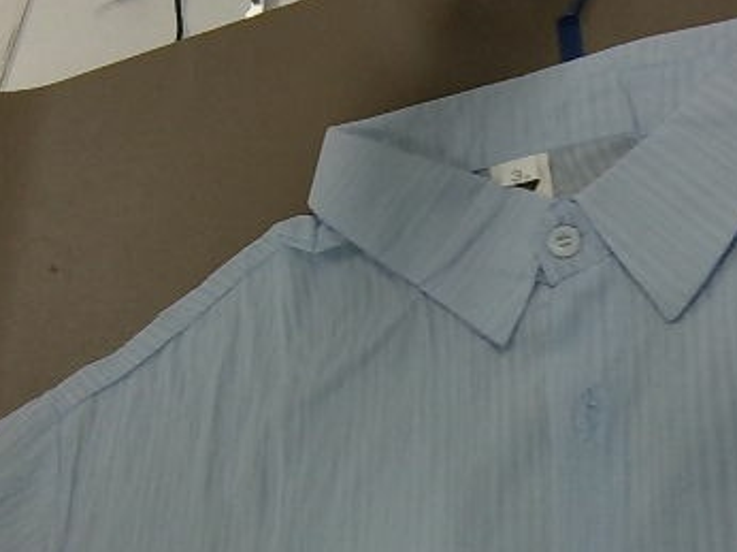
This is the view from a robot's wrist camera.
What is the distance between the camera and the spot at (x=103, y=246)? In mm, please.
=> 501 mm
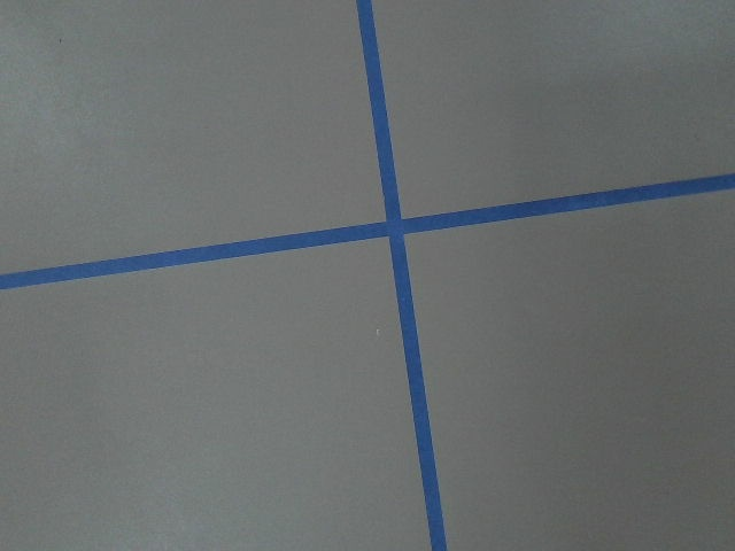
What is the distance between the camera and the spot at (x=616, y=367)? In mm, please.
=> 347 mm
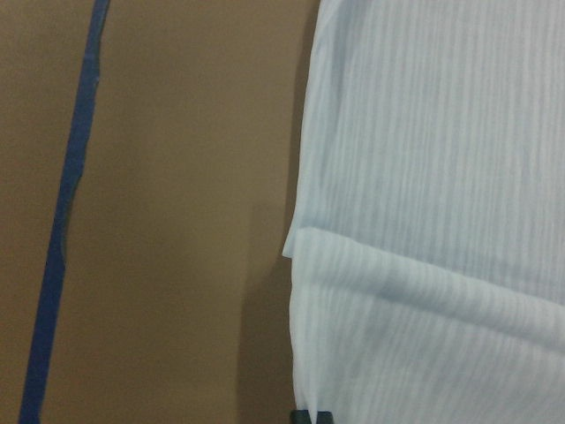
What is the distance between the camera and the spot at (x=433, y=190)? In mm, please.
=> 190 mm
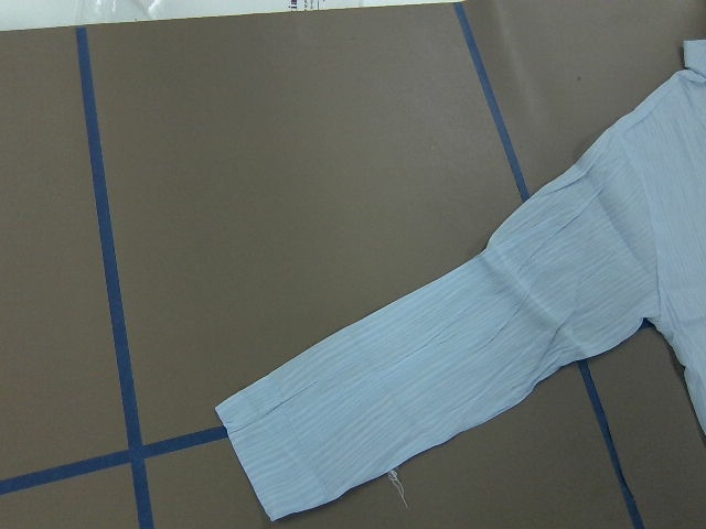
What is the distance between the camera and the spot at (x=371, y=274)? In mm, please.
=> 473 mm
